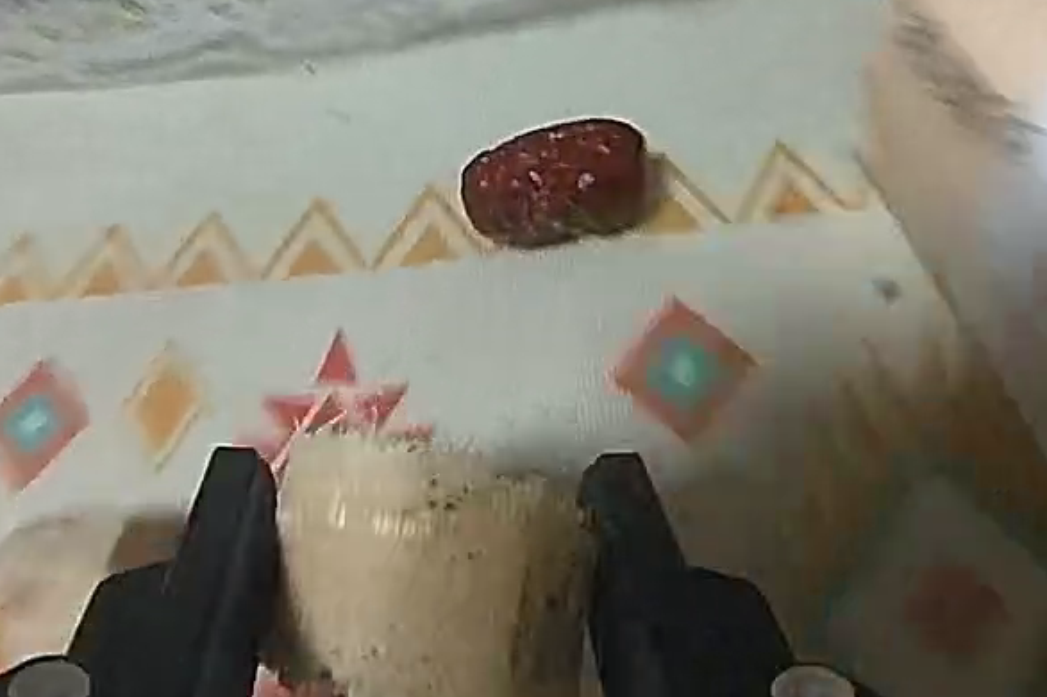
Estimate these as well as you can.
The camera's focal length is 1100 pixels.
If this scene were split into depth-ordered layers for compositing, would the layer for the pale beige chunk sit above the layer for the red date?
yes
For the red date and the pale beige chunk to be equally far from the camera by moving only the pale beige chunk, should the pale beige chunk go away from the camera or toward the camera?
away from the camera
